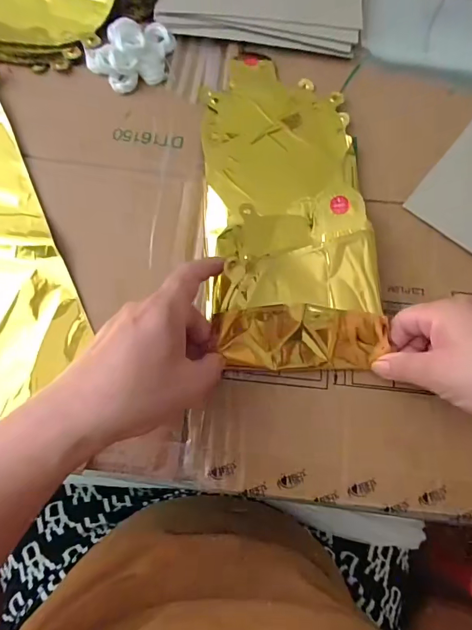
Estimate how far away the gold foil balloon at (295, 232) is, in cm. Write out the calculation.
Edge pixels: (269, 59), (291, 370)
Actual span ~ 26.4 cm
Apparent span = sqrt((291 - 269)**2 + (370 - 59)**2) = 312 px
Focal length ~ 400 px
Distance = focal length * actual span / apparent span = 400 * 26.4 / 312 = 33.8 cm
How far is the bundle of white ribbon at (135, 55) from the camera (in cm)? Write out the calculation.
Edge pixels: (85, 50), (174, 50)
Actual span ~ 8.2 cm
Apparent span = 174 - 85 = 89 px
Distance = focal length * actual span / apparent span = 400 * 8.2 / 89 = 36.9 cm
